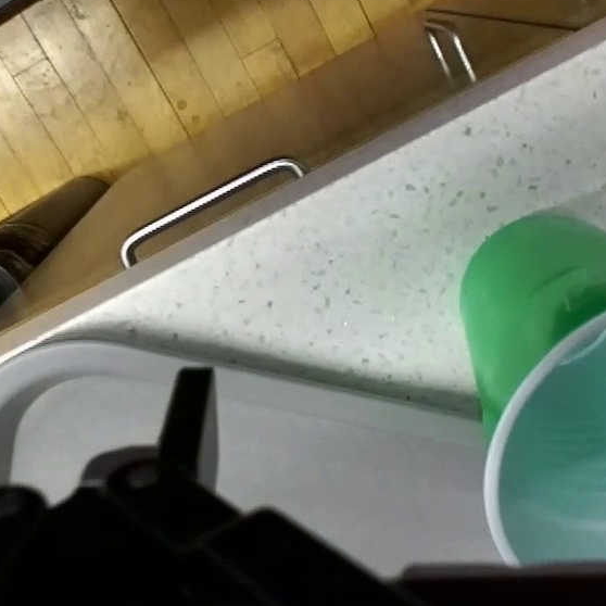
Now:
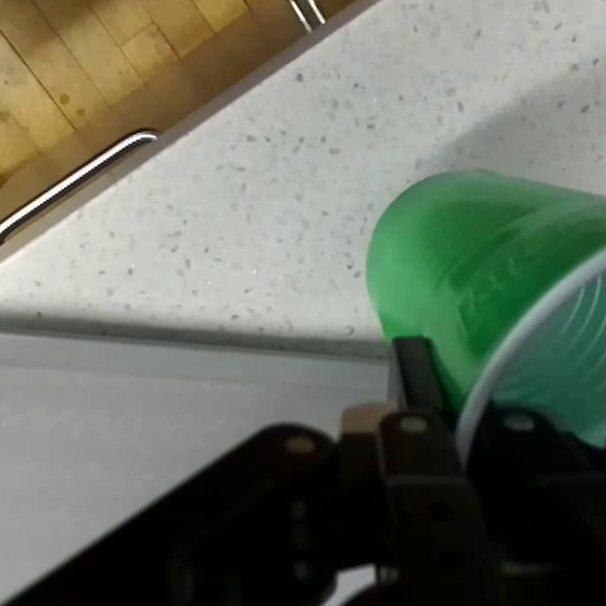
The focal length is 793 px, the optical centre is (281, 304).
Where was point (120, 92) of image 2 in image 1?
[236, 104]
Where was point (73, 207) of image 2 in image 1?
[222, 234]
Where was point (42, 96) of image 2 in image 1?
[161, 99]
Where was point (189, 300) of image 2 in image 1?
[323, 338]
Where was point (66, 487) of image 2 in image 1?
hidden
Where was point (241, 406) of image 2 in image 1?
[359, 450]
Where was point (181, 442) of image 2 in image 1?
[294, 477]
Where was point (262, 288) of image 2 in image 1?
[397, 335]
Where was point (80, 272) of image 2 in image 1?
[222, 298]
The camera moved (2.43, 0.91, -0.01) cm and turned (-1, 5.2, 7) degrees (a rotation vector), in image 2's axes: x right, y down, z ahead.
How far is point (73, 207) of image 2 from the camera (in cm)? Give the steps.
Match in image 1: (222, 234)
Lens distortion: small
Without the rotation = (222, 234) rotated by (1, -5.2, -7) degrees = (140, 231)
Disparity in x = 140 - 73 = 67 px
Pixels from centre = 140 - 281 = -141 px
Depth = (focal length × move right - pixels from centre × move ahead) / disparity = (793 × 2.43 - (-141) × (-0.01)) / 67 = (1926.99 - 1.41) / 67 = 1925.58 / 67 = 28.7 cm
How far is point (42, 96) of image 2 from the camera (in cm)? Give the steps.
Match in image 1: (161, 99)
Lens distortion: small
Without the rotation = (161, 99) rotated by (1, -5.2, -7) degrees = (60, 101)
Disparity in x = 60 - 42 = 18 px
Pixels from centre = 60 - 281 = -221 px
Depth = (focal length × move right - pixels from centre × move ahead) / disparity = (793 × 2.43 - (-221) × (-0.01)) / 18 = (1926.99 - 2.21) / 18 = 1924.78 / 18 = 106.9 cm
